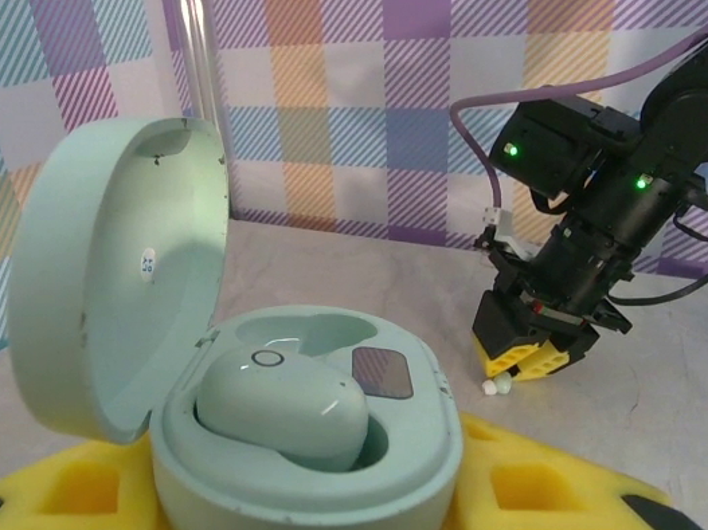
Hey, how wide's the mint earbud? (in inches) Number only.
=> 0.5
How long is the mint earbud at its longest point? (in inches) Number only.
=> 0.9
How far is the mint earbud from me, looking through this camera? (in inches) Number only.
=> 2.7
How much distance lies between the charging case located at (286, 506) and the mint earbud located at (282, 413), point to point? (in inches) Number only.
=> 0.5
